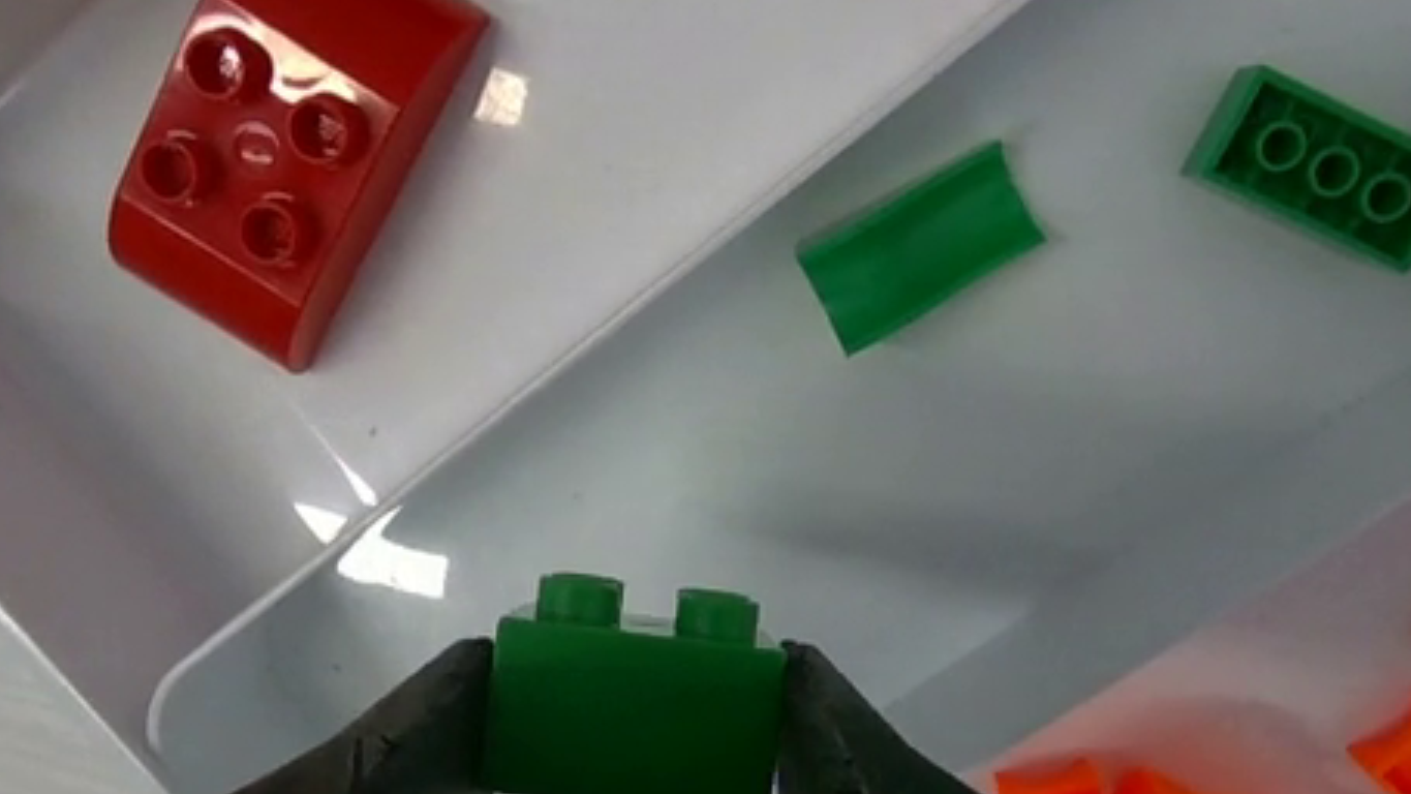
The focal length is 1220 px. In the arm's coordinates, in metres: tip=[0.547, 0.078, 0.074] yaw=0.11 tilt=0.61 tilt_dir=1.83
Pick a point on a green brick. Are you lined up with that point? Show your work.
Green brick: pixel (621, 711)
Spot straight below the gripper: (632, 669)
Gap right in the image ≈ 0.000 m
Gap up in the image ≈ -0.002 m
Image right, in the arm's axes = (cos(yaw), sin(yaw)) = (cos(0.11), sin(0.11)) = (0.994, 0.110)
Image up, in the arm's axes = (-sin(yaw), cos(yaw)) = (-0.110, 0.994)
Move = gap right × image right + gap up × image up = 0.000 × (0.994, 0.110) + (-0.002) × (-0.110, 0.994) = (0.000, -0.002) m
Goal = tip + move = (0.547, 0.078) + (0.000, -0.002) = (0.547, 0.076) m
Length of the move = √(0.000² + (-0.002)²) = 0.002 m
Lined up (within 0.02 m)? 0.002 < 0.02, so yes
